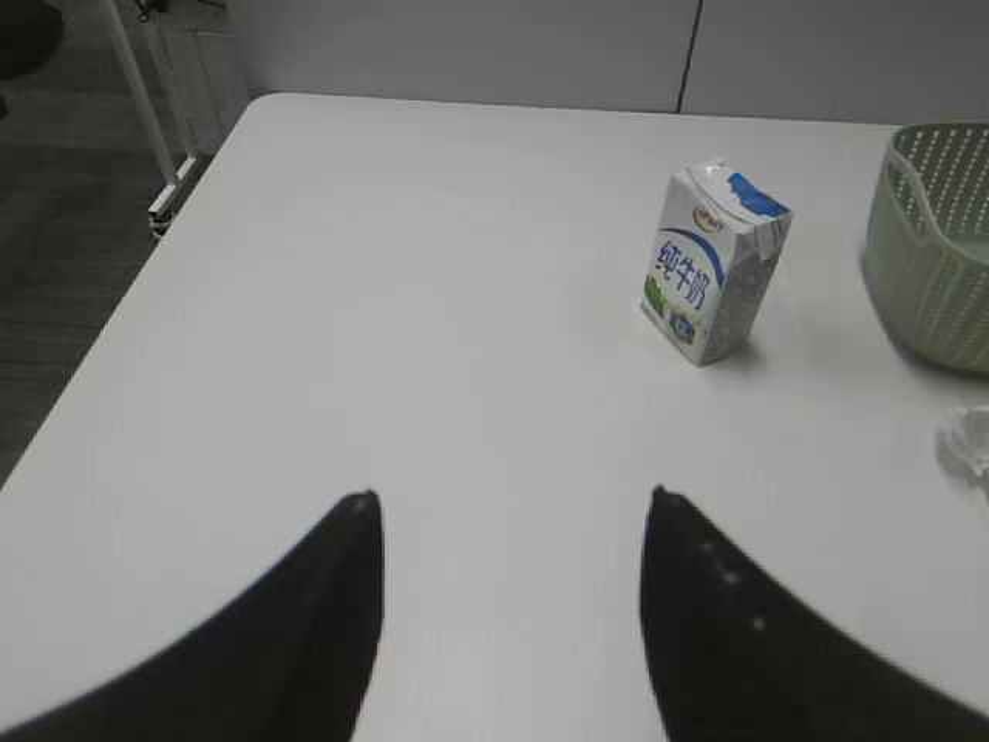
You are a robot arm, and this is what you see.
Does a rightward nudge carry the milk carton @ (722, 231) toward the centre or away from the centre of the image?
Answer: Away from the centre.
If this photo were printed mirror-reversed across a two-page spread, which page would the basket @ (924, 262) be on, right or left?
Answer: Left.
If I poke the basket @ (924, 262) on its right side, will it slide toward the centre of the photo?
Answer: Yes.
